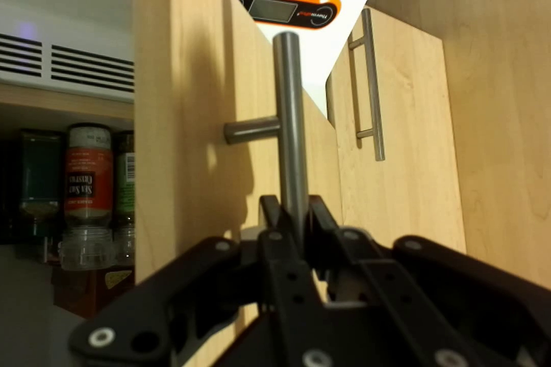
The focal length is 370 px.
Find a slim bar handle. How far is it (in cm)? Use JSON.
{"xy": [290, 117], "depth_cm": 15.4}
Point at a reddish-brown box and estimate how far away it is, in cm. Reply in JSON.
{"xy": [86, 290], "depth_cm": 43.8}
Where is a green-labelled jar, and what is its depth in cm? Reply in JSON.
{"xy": [125, 179], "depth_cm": 37.9}
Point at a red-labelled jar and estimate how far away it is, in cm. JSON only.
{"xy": [88, 179], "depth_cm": 34.3}
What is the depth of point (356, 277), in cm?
11.1
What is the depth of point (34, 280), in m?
0.526
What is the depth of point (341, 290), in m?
0.129
